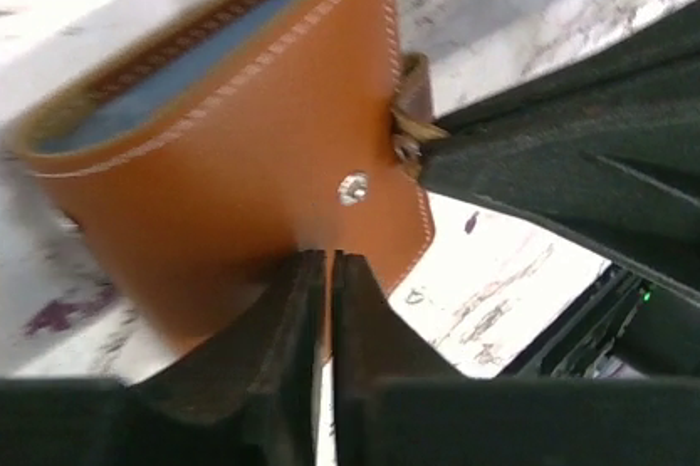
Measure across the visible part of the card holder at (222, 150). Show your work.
Actual size: about 8.2 cm
Edge pixels: (97, 259), (426, 73)
Size in pixels = sqrt((426 - 97)^2 + (259 - 73)^2) = 378 px
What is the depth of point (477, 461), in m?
0.03
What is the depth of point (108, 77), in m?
0.11
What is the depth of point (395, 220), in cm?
16.9
